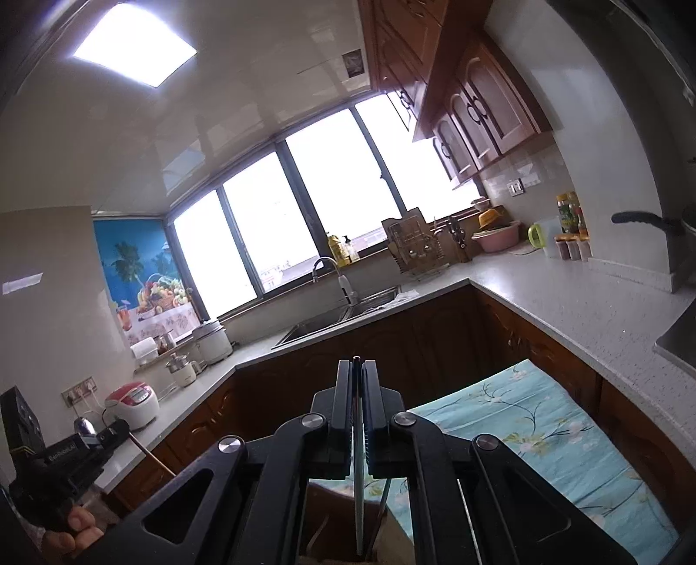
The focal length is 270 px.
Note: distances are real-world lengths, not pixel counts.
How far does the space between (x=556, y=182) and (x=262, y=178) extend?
6.134ft

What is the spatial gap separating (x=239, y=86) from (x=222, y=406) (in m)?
1.711

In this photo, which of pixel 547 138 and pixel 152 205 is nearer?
pixel 547 138

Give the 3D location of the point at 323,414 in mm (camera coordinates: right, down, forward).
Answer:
(-10, 40, 84)

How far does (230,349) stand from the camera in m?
1.740

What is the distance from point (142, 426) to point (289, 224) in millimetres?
1583

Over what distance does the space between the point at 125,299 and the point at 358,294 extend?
1642mm

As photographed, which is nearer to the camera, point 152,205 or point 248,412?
point 248,412

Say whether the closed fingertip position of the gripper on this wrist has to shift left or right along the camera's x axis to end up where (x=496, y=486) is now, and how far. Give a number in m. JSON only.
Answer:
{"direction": "right", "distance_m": 0.034}

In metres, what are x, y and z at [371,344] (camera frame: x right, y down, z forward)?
(0.086, 0.224, 1.244)

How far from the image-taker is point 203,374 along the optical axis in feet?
4.697

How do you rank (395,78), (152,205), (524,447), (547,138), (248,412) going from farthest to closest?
(152,205)
(248,412)
(395,78)
(547,138)
(524,447)

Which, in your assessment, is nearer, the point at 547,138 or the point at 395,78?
the point at 547,138

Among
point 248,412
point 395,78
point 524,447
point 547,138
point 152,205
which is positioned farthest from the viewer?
point 152,205

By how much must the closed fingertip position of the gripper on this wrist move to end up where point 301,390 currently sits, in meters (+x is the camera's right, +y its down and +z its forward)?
(-0.276, 0.458, 1.219)

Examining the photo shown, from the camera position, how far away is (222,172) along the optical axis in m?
1.799

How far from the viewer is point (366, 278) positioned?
172.8 cm

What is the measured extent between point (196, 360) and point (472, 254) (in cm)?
194.0

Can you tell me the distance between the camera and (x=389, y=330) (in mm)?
1220

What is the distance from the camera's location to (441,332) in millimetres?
1186

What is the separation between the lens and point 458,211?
1591mm

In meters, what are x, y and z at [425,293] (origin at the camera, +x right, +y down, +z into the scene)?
(0.328, -0.016, 1.189)

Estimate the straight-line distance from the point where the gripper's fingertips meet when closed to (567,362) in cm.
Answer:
55.5

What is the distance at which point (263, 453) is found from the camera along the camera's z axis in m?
0.066

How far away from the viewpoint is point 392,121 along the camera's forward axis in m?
1.570

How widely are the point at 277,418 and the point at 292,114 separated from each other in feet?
6.495

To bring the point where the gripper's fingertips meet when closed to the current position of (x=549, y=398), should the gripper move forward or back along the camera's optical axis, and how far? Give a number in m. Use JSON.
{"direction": "forward", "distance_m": 0.213}
